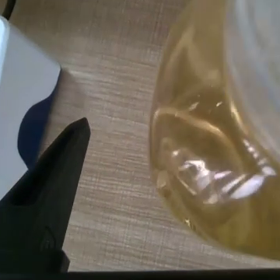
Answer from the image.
Estimate how far the spot at pixel (x=98, y=178) lies from the spot at pixel (x=110, y=116) in the physical scene. Round it.
Answer:
4 centimetres
Tell me the distance between the camera and the spot at pixel (x=89, y=185). Round it.
Answer:
18 centimetres
What distance separates the spot at pixel (x=145, y=245) from the camera? Round it.
Answer:
17 centimetres
what's the real distance the spot at pixel (x=107, y=115) to the spot at pixel (x=65, y=106)
Round it.
Answer:
3 centimetres
